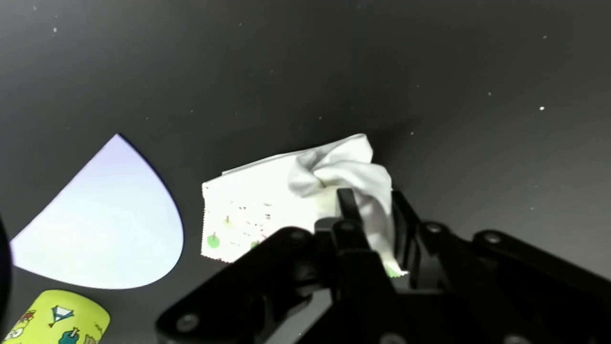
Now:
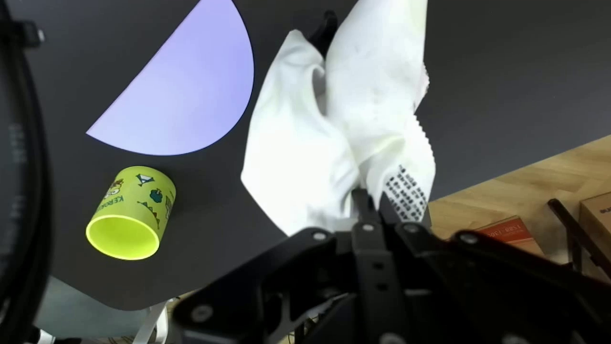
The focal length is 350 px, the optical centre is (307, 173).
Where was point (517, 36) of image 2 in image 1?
[572, 230]
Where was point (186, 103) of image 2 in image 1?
[103, 245]
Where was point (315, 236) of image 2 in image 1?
on the gripper
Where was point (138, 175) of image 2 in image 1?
[55, 307]
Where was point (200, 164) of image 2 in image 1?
[132, 299]
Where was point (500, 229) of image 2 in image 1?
hidden
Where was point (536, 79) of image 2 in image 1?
hidden
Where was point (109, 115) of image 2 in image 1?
[15, 245]
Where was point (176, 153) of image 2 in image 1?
[102, 286]
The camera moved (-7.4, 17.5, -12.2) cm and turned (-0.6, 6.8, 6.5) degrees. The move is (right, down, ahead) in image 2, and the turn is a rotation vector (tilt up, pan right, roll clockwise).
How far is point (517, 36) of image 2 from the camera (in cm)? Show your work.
Match in image 1: (572, 230)
Lens distortion: small
Corrected for the turn = (572, 230) rotated by (0.6, -6.8, -6.5) degrees = (516, 196)
Shift in y = 196 − 36 = 160 px
Pixels from centre = 196 − 173 = 23 px
Depth = (focal length × move down − pixels from centre × move ahead) / shift = (350 × 17.5 − 23 × (-12.2)) / 160 = (6125 − (-280.6)) / 160 = 6405.6 / 160 = 40.0 cm
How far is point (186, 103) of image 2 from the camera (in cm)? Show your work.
Match in image 1: (103, 245)
Lens distortion: small
Corrected for the turn = (103, 245) rotated by (0.6, -6.8, -6.5) degrees = (54, 274)
Shift in y = 274 − 103 = 171 px
Pixels from centre = 274 − 173 = 101 px
Depth = (focal length × move down − pixels from centre × move ahead) / shift = (350 × 17.5 − 101 × (-12.2)) / 171 = (6125 − (-1232.2)) / 171 = 7357.2 / 171 = 43.0 cm
